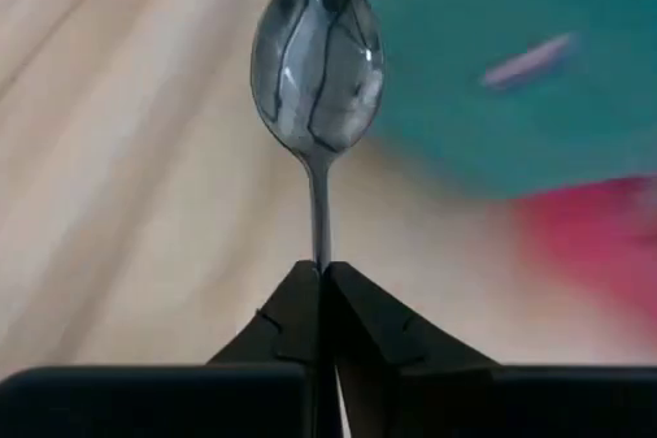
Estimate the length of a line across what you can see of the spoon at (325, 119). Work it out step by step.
Real size ≈ 2.9 cm
Endpoints: (261, 119), (371, 119)
Apparent size = 371 - 261 = 110 px
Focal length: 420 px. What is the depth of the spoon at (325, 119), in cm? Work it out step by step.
Depth = focal length × real size / apparent size = 420 × 2.9 / 110 = 11.1 cm
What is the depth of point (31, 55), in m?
0.17
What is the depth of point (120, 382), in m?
0.03
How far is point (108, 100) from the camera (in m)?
0.17
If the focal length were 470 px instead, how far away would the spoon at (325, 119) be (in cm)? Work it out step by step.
Depth = focal length × real size / apparent size = 470 × 2.9 / 110 = 12.4 cm
